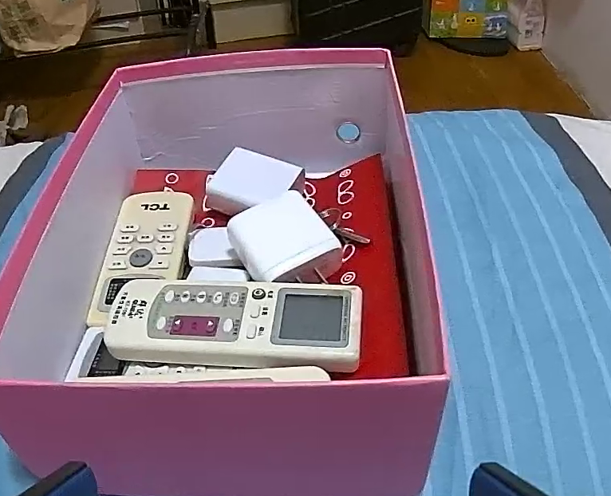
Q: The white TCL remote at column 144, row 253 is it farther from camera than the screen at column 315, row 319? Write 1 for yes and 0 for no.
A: 1
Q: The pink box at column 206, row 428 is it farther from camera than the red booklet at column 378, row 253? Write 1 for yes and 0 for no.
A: 0
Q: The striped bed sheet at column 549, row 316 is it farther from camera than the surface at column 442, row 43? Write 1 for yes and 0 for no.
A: 0
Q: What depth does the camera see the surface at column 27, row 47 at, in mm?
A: 1376
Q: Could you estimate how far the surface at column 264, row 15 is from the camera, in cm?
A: 173.6
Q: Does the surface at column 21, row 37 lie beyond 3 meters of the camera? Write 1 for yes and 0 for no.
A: 0
